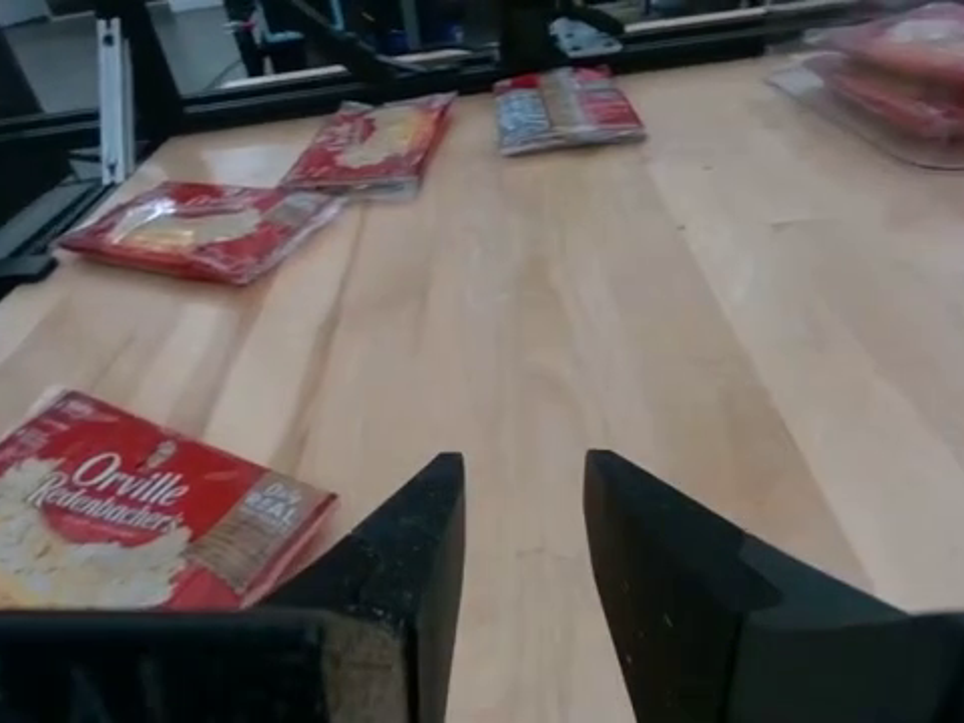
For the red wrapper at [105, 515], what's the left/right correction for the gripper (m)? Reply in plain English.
To line the gripper up with the red wrapper at [105, 515], it needs to move 0.137 meters left.
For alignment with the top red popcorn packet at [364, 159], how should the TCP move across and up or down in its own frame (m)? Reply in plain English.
The lateral and vertical move bringing the gripper in line with the top red popcorn packet at [364, 159] is 0.080 meters left and 0.029 meters up.
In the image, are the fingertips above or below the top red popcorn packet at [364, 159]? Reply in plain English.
In the image, the fingertips are below the top red popcorn packet at [364, 159].
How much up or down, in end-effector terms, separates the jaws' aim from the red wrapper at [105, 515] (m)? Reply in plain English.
Relative to where the jaws point in the wrist view, the red wrapper at [105, 515] is 0.075 meters down.
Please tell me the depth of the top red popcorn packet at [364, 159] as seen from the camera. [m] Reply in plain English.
Seen from the camera, the top red popcorn packet at [364, 159] lies at a depth of 0.470 meters.
